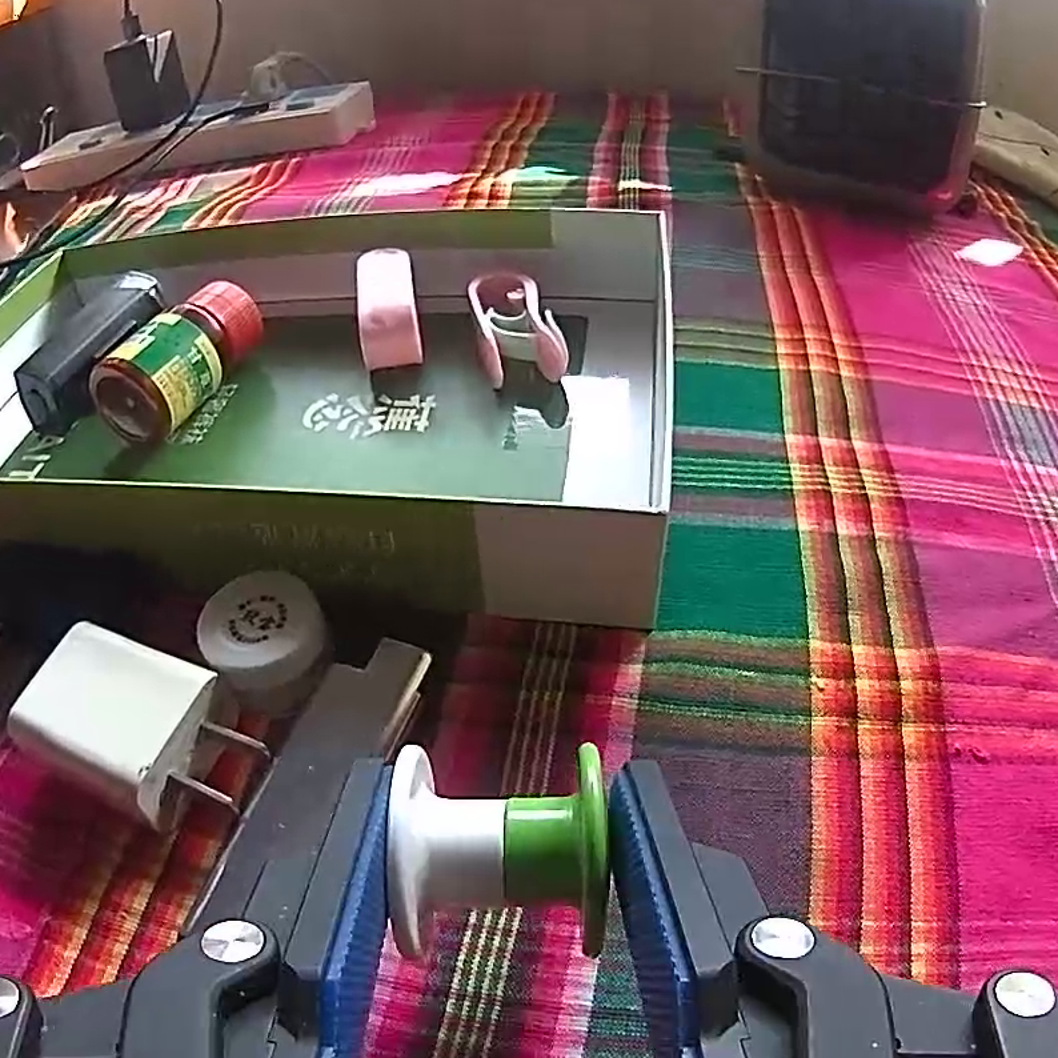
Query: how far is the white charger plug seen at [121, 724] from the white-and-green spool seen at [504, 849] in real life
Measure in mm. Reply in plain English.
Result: The white-and-green spool seen at [504, 849] and the white charger plug seen at [121, 724] sit about 85 mm from each other.
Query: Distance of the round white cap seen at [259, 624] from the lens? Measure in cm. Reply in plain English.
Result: The round white cap seen at [259, 624] appears at a camera distance of 16 cm.
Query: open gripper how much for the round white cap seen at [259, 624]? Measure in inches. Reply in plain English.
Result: Side to side, the width of the round white cap seen at [259, 624] is about 1 in.
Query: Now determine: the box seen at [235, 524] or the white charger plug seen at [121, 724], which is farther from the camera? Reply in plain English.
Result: Checking the box seen at [235, 524] against the white charger plug seen at [121, 724], the farther from the camera turns out to be the box.
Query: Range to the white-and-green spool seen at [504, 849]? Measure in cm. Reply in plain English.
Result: Along the camera's viewing axis, the white-and-green spool seen at [504, 849] is 11 cm out.
